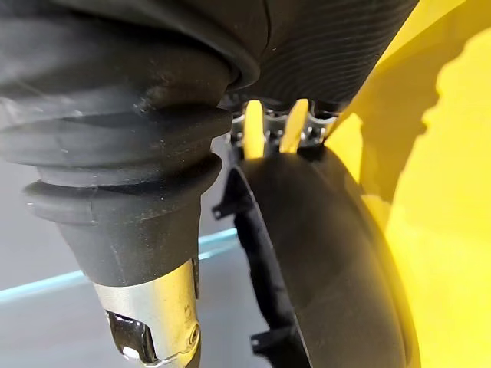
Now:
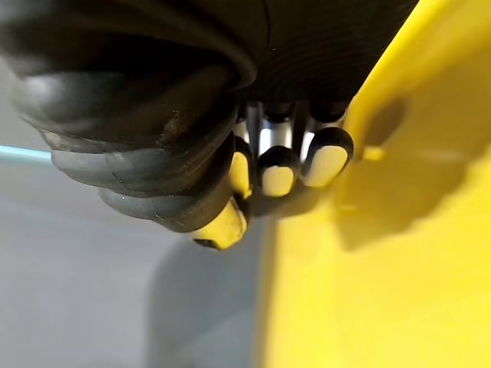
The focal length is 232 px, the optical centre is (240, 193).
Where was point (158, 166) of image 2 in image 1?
on the gripper
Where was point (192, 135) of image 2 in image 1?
on the gripper
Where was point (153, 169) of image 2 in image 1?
on the gripper
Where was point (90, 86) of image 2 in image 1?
on the gripper
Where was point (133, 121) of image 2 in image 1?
on the gripper
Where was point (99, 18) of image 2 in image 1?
on the gripper
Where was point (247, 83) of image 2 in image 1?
on the gripper
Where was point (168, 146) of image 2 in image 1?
on the gripper
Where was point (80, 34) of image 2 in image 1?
on the gripper
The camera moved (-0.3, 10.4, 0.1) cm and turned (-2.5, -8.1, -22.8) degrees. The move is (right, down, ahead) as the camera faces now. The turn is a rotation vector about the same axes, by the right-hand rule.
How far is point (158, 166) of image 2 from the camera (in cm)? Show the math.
In image 1: it moves with the camera, so can't triangulate
Depth: about 6.3 cm
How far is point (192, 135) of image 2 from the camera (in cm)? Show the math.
In image 1: it moves with the camera, so can't triangulate
Depth: about 6.3 cm
